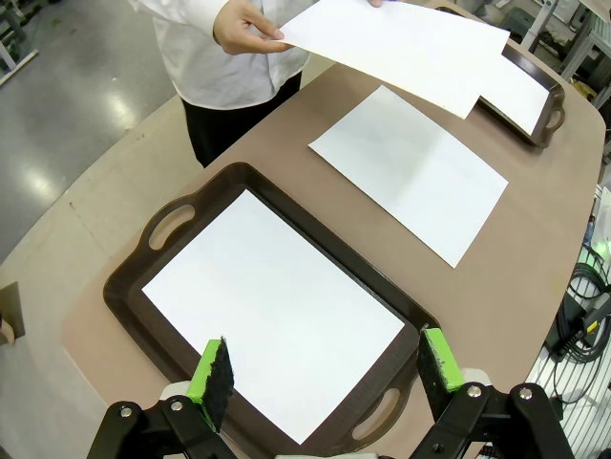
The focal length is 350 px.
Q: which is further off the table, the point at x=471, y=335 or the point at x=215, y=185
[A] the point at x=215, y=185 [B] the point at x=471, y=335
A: [A]
